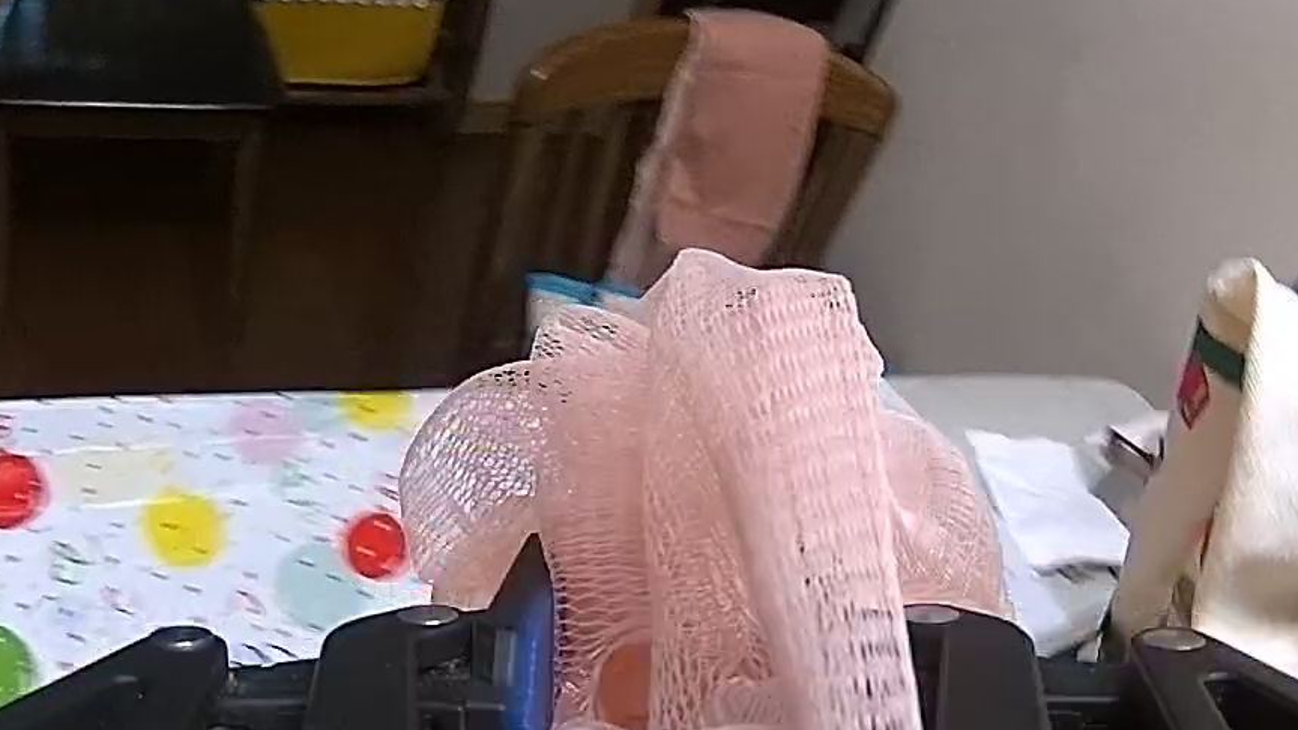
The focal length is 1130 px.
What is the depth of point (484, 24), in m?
2.03
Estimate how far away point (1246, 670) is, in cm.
8.8
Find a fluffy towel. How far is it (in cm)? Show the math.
Position in the image: (741, 102)
Edge pixels: (654, 136), (798, 185)
Span in pixels = √((798 − 654)² + (185 − 136)²) = 152 px
Real span ≈ 16.3 cm
Distance = focal length × real span ÷ span in pixels = 1130 × 16.3 ÷ 152 = 121.2 cm
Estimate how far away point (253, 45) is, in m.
1.48
